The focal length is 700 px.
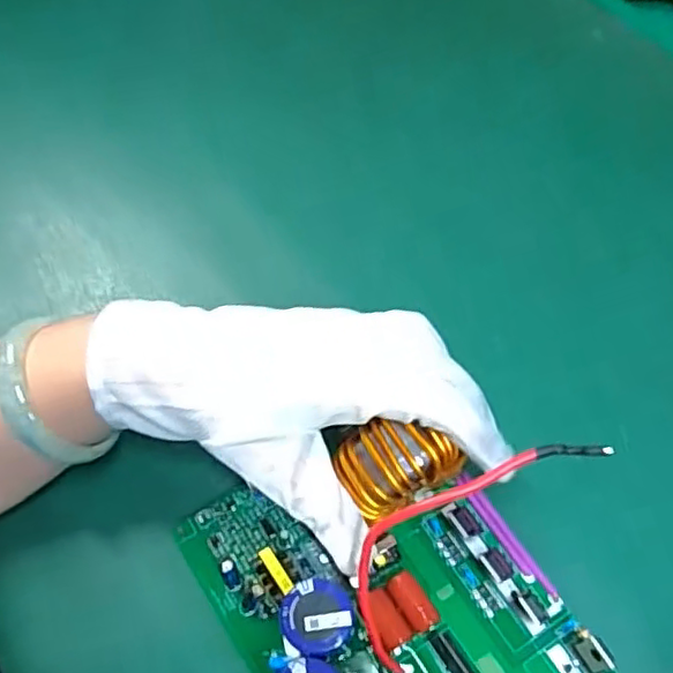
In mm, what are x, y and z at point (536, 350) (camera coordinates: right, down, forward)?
(109, 9, 380)

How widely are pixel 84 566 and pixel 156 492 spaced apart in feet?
0.16

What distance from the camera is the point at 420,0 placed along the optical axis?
1.692 ft

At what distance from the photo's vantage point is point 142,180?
1.666ft

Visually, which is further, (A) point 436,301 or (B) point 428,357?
(A) point 436,301

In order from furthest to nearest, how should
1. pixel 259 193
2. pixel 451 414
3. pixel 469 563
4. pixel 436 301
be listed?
1. pixel 259 193
2. pixel 436 301
3. pixel 469 563
4. pixel 451 414

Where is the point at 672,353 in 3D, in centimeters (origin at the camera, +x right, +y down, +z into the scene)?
(18.0, 1.1, 37.4)

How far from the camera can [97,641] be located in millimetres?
324

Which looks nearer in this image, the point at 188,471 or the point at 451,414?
the point at 451,414

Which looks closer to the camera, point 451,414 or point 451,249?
point 451,414

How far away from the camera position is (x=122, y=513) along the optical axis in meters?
0.35

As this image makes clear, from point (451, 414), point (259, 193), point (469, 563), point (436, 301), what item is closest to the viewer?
point (451, 414)

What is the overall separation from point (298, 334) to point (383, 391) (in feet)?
0.17

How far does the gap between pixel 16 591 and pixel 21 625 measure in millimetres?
16

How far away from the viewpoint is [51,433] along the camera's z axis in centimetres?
31.0

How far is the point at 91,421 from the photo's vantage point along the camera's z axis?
0.32 meters

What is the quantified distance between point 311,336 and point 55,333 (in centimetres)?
11.3

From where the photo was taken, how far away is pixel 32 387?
1.001 feet

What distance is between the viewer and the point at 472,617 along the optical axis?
312 mm

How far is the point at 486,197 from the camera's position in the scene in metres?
0.43

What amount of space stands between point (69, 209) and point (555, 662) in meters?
0.41

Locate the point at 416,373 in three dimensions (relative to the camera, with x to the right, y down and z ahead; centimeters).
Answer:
(3.4, 1.7, 29.6)

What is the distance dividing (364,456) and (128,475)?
132 mm
